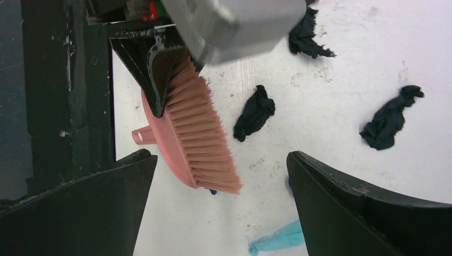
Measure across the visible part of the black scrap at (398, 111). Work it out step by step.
Actual size ≈ 12.7 cm
Edges: (370, 146), (419, 87)
Apparent size = √((419 - 370)² + (146 - 87)²) = 77 px
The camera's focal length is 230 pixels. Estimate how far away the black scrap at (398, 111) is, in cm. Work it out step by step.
Depth = focal length × actual size / apparent size = 230 × 12.7 / 77 = 37.9 cm
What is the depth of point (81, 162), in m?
0.38
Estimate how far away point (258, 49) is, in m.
0.09
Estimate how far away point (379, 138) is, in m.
0.38
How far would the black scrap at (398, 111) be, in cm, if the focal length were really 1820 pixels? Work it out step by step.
Depth = focal length × actual size / apparent size = 1820 × 12.7 / 77 = 300.2 cm
